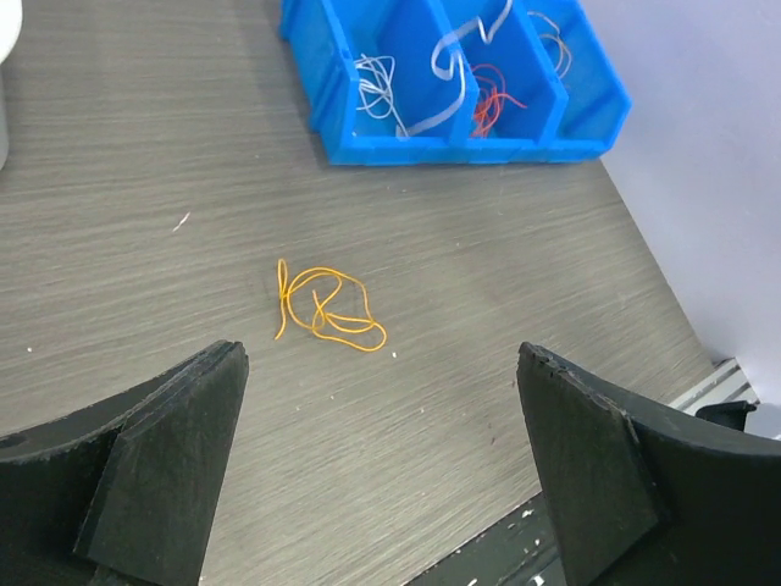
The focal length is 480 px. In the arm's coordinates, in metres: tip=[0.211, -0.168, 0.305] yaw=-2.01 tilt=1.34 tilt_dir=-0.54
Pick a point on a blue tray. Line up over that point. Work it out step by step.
Blue tray: pixel (326, 43)
Going straight down, the gripper lands at: (233, 458)
Gap right in the image ~ 0.023 m
Gap up in the image ~ 0.392 m
Image right, in the arm's axes = (cos(yaw), sin(yaw)) = (cos(-2.01), sin(-2.01)) = (-0.425, -0.905)
Image up, in the arm's axes = (-sin(yaw), cos(yaw)) = (0.905, -0.425)
Move = gap right * image right + gap up * image up = 0.023 * (-0.425, -0.905) + 0.392 * (0.905, -0.425) = (0.345, -0.187) m
Goal = tip + move = (0.211, -0.168) + (0.345, -0.187) = (0.556, -0.355) m
Distance to move = sqrt(0.345**2 + (-0.187)**2) = 0.392 m
Lined up before the move (within 0.02 m)? 0.392 >= 0.02, so no
